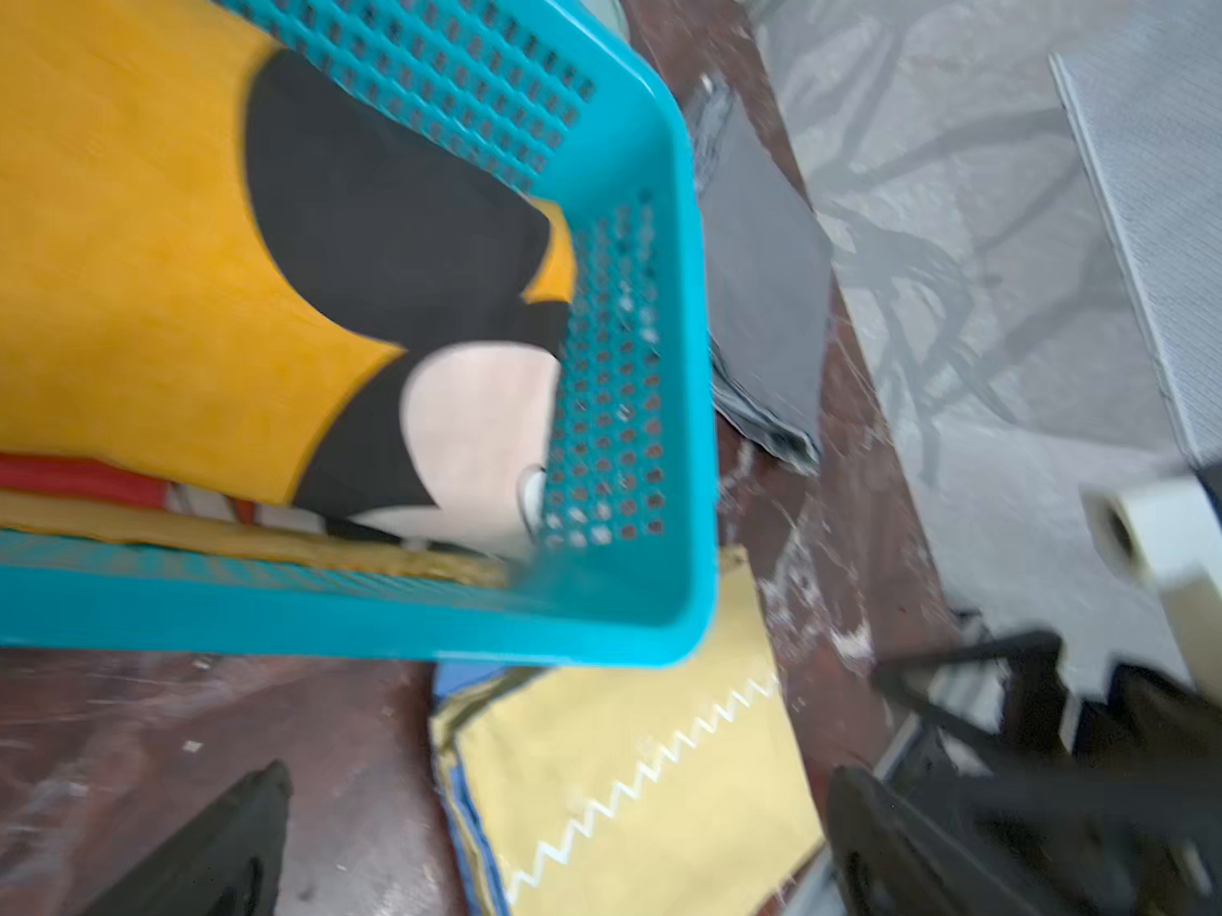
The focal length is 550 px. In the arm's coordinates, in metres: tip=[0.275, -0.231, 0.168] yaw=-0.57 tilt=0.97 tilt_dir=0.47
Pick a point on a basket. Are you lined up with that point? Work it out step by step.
Basket: pixel (520, 86)
Going straight down, the gripper lands at: (318, 733)
Error right in the image ≈ 0.038 m
Error up in the image ≈ 0.268 m
Image right, in the arm's axes = (cos(yaw), sin(yaw)) = (cos(-0.57), sin(-0.57)) = (0.842, -0.540)
Image up, in the arm's axes = (-sin(yaw), cos(yaw)) = (0.540, 0.842)
Move = error right × image right + error up × image up = 0.038 × (0.842, -0.540) + 0.268 × (0.540, 0.842) = (0.177, 0.205) m
Target = tip + move = (0.275, -0.231) + (0.177, 0.205) = (0.452, -0.026) m
Length of the move = √(0.177² + 0.205²) = 0.271 m
Lined up (within 0.02 m)? 0.271 ≥ 0.02, so no
